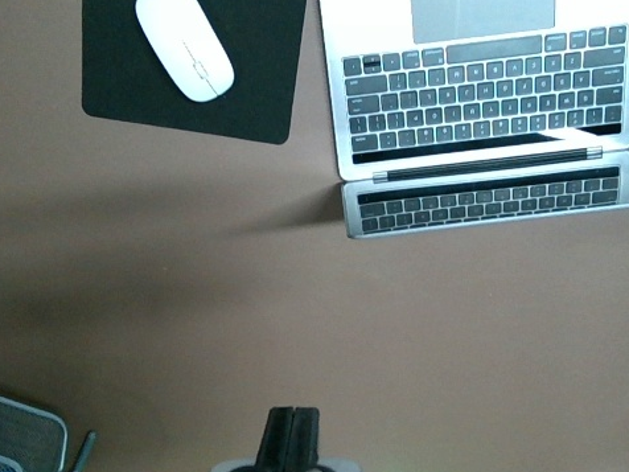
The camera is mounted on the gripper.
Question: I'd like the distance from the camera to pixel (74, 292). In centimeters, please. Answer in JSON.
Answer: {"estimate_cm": 57.2}

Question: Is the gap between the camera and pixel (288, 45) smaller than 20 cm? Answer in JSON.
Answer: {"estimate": false}

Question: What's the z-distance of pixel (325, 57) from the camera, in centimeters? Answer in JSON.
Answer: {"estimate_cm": 49.4}

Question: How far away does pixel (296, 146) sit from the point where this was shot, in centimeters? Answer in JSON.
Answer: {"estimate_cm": 52.1}

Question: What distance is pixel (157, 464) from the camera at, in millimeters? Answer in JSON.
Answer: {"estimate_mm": 643}

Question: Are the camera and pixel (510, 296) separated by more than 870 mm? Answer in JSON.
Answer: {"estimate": false}

